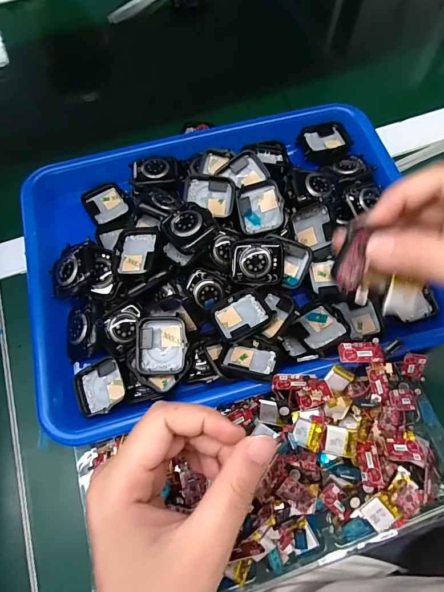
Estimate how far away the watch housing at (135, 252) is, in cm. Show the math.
Edge pixels: (137, 229), (137, 276)
Physical size ≈ 3.7 cm
Size in the image = 276 − 229 = 47 px
Focal length ≈ 370 px
Depth = focal length × physical size ÷ size in the image = 370 × 3.7 ÷ 47 = 29.1 cm
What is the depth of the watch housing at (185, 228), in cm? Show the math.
Edge pixels: (171, 244), (209, 212)
Physical size ≈ 3.8 cm
Size in the image = √((209 − 171)² + (244 − 212)²) = 50 px
Depth = focal length × physical size ÷ size in the image = 370 × 3.8 ÷ 50 = 28.1 cm
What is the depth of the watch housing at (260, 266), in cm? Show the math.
Edge pixels: (230, 263), (283, 263)
Physical size ≈ 4.1 cm
Size in the image = 283 − 230 = 53 px
Depth = focal length × physical size ÷ size in the image = 370 × 4.1 ÷ 53 = 28.6 cm
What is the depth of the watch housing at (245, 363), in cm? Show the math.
Edge pixels: (224, 357), (274, 368)
Physical size ≈ 3.7 cm
Size in the image = √((274 − 224)² + (368 − 357)²) = 51 px
Depth = focal length × physical size ÷ size in the image = 370 × 3.7 ÷ 51 = 26.8 cm
